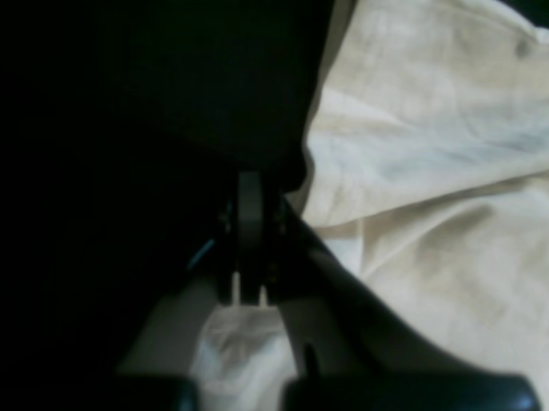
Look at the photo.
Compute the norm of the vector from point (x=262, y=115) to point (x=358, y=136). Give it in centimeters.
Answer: around 4.0 cm
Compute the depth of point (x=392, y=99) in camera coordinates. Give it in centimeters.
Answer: around 12.7 cm
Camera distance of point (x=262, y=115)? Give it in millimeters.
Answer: around 115 mm
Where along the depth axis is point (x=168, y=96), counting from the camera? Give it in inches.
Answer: around 4.2 in
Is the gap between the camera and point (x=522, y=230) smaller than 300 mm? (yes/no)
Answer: yes
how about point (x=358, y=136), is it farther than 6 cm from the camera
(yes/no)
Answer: yes
